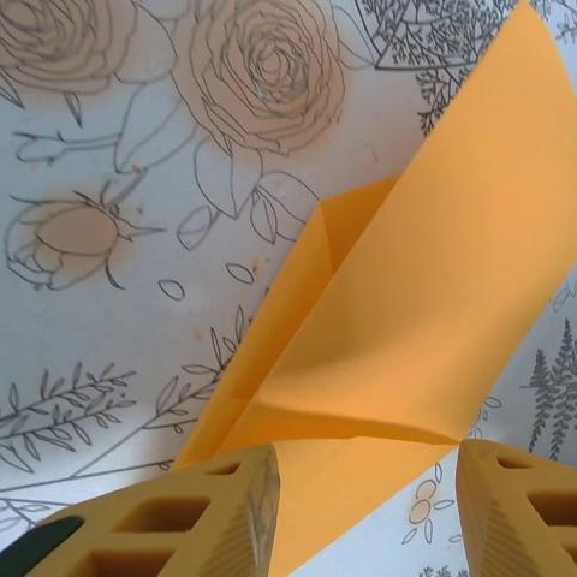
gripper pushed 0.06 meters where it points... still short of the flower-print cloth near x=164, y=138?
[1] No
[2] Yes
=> [1]
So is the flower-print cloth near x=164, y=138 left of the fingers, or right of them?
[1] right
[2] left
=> [2]
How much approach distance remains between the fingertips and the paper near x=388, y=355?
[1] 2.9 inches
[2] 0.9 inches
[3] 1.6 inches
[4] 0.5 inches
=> [3]
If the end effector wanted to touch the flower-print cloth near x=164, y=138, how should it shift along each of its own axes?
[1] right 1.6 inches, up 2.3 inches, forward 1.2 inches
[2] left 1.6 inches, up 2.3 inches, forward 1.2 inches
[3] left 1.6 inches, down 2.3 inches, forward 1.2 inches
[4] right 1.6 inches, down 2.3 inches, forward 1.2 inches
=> [2]
